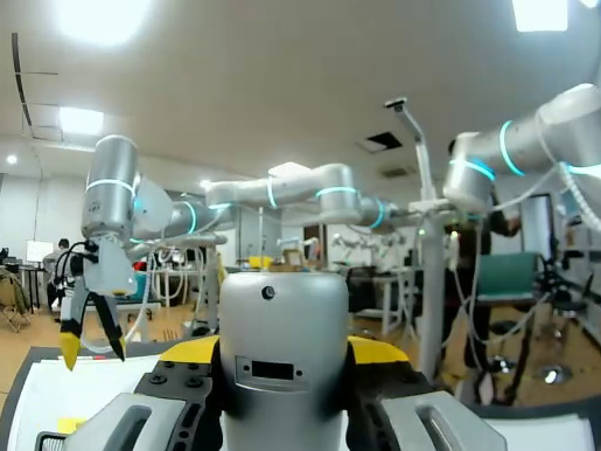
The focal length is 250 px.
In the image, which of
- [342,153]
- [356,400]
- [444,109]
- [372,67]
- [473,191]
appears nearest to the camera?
[356,400]

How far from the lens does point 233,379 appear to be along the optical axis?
0.244ft

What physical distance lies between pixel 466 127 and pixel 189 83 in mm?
3211

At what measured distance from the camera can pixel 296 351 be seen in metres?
0.074

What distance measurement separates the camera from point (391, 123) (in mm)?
2677

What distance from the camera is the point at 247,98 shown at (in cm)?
228.4

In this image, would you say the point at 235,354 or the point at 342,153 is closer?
the point at 235,354

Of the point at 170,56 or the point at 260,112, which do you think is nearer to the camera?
the point at 170,56

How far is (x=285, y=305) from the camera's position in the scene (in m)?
0.076

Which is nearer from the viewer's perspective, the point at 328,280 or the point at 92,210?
the point at 328,280

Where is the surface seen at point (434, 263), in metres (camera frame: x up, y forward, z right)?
(-0.154, 0.922, 0.564)

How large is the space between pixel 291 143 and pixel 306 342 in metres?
3.501

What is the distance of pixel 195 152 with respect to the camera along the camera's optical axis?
3477mm

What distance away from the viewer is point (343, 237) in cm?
387.6

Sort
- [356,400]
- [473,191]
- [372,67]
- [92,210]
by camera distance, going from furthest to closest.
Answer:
[372,67] → [473,191] → [92,210] → [356,400]

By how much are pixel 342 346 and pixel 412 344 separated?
2769 mm

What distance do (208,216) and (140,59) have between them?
1.918 meters

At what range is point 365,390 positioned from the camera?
0.061 meters

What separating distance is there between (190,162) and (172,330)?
8.993ft

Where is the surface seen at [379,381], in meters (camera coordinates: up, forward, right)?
(-0.049, 0.064, 0.026)

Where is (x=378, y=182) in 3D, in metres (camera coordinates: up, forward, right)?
(0.891, 4.939, 1.632)

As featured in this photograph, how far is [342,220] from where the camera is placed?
747 millimetres

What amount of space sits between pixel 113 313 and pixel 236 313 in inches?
15.29
